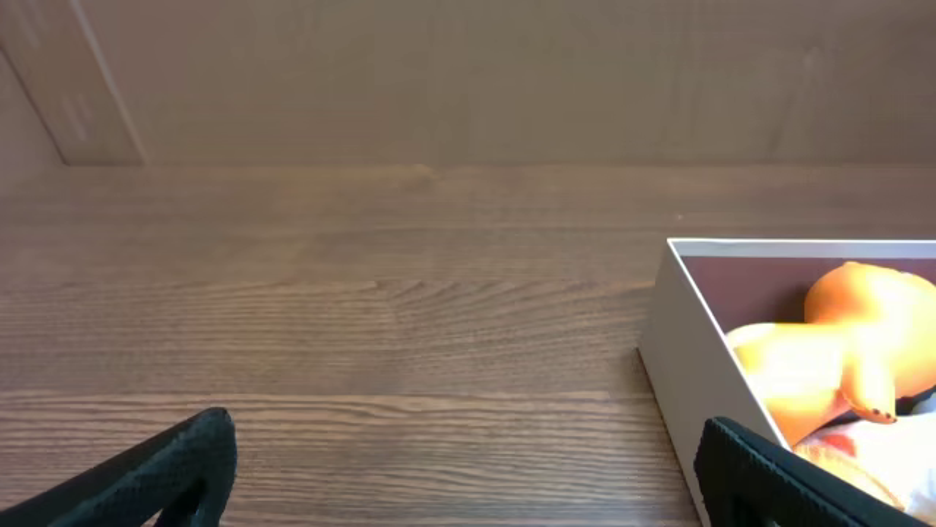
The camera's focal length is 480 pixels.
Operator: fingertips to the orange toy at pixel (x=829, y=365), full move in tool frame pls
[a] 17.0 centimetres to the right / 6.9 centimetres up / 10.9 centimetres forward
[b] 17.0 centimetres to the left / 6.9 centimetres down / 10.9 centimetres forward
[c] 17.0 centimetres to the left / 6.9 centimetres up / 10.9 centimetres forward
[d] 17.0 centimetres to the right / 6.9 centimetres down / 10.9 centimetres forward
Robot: [d]
